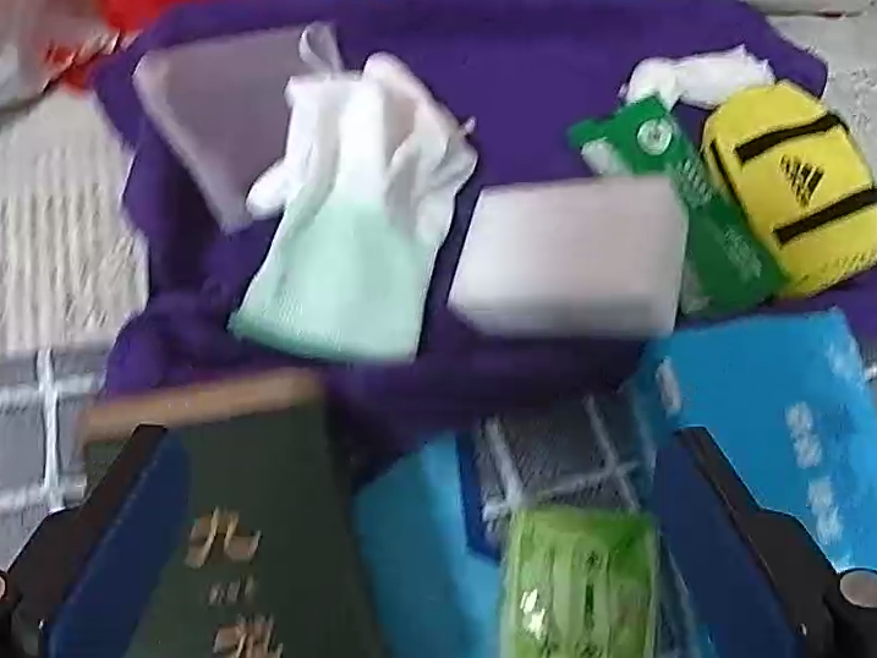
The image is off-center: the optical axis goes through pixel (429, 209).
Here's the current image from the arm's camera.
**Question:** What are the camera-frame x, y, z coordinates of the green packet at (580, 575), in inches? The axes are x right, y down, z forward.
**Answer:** [2.1, 4.4, 9.1]

